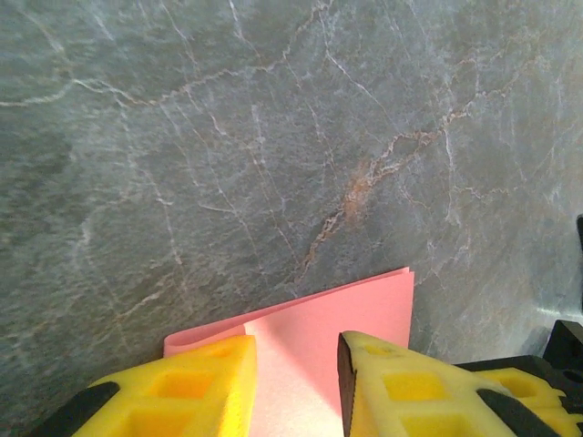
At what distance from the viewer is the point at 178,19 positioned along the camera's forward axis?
79 millimetres

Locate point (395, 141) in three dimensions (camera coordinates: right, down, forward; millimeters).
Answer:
(40, -29, 131)

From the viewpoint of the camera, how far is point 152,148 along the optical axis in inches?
3.06

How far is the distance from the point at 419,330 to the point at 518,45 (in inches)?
6.41

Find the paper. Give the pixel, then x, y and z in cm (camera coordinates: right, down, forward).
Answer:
[342, 314], at (1.8, 3.2, 11.9)

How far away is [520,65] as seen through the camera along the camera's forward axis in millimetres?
196

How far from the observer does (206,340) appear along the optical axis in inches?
3.50

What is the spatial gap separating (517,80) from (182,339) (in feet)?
0.705

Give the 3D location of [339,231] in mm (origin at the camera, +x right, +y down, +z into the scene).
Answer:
(17, 4, 116)

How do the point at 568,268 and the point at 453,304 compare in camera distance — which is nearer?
the point at 453,304

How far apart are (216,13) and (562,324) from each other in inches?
7.22

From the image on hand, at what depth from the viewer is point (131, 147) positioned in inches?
2.95

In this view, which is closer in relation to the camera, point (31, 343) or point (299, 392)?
point (31, 343)

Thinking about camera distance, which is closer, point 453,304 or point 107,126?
point 107,126

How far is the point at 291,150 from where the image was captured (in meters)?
0.101

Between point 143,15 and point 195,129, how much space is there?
2.5cm

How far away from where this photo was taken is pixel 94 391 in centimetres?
6.4

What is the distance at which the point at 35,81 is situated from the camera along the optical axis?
6.4cm
